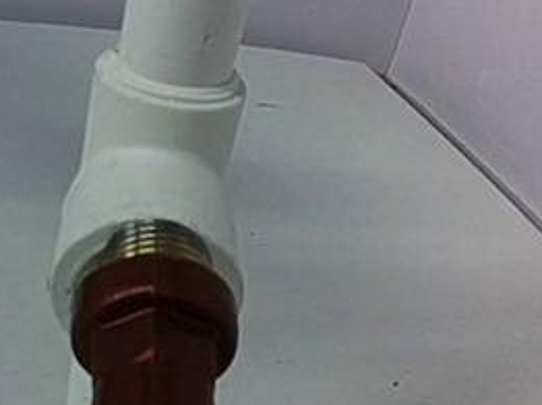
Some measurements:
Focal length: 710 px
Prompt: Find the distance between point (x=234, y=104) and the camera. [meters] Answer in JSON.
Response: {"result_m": 0.151}

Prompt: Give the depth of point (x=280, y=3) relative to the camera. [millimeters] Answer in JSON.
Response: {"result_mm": 766}

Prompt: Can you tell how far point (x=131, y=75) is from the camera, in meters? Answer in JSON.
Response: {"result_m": 0.146}

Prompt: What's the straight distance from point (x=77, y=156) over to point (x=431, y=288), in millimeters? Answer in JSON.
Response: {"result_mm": 250}

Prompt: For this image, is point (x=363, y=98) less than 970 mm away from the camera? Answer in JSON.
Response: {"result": true}

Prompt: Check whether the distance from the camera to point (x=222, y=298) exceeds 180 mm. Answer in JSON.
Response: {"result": false}

